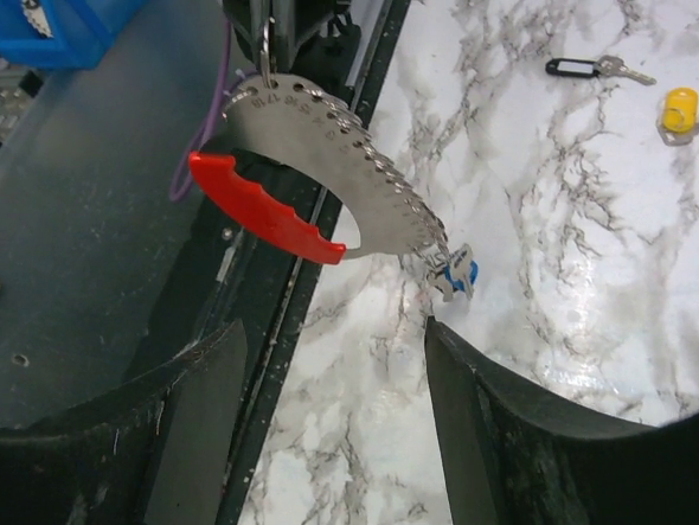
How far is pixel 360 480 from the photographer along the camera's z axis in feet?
1.048

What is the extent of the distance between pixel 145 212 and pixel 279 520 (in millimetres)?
343

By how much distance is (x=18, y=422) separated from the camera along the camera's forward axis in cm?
42.6

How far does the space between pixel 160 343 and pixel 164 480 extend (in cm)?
36.4

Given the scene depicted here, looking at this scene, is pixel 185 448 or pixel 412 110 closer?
pixel 185 448

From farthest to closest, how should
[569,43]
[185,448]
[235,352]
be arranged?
[569,43] → [235,352] → [185,448]

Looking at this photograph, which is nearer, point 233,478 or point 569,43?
point 233,478

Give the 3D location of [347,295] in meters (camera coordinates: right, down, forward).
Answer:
(-0.002, 0.028, 0.389)

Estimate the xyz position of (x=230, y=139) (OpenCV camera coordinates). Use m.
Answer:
(-0.048, -0.050, 0.191)

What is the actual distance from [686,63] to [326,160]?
0.383 meters

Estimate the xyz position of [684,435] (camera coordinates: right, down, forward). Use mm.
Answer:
(28, 14, 37)

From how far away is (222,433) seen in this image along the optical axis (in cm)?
12.0

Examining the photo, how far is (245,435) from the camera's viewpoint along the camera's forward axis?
363mm

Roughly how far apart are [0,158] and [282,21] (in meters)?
0.666

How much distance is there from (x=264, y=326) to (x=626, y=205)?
30.6 cm

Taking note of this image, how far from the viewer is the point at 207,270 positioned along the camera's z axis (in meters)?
0.441

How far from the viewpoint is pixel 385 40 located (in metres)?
0.523

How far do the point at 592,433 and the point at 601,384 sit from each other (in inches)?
11.05

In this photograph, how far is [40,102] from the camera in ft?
2.221

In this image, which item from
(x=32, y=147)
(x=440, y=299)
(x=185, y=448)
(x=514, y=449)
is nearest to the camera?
(x=514, y=449)

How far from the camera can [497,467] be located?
0.075 metres

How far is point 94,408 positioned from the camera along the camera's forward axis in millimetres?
85
